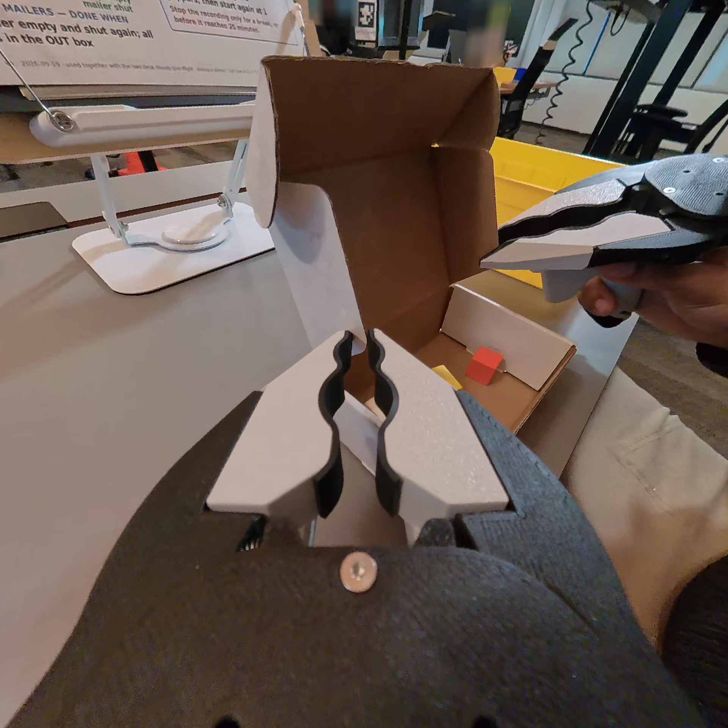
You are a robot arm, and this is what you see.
What is the distance between the camera and the spot at pixel 369,319? (Unit: mm)
206 millimeters.
How much distance lies between the spot at pixel 189,359 and the spot at pixel 369,319, point to point? (Unit: mm)
158 millimeters.
Please determine whether the spot at pixel 510,361 is closer to the camera than the spot at pixel 630,345. True or false?
True.
Distance from the spot at pixel 510,361 to the spot at pixel 539,120? (Unit: mm)
6510 millimeters.
distance camera the spot at pixel 539,120
(Unit: mm)
4811 millimeters.
Tell me the distance from the viewpoint to the spot at pixel 295,198. (Unit: mm)
128 millimeters.
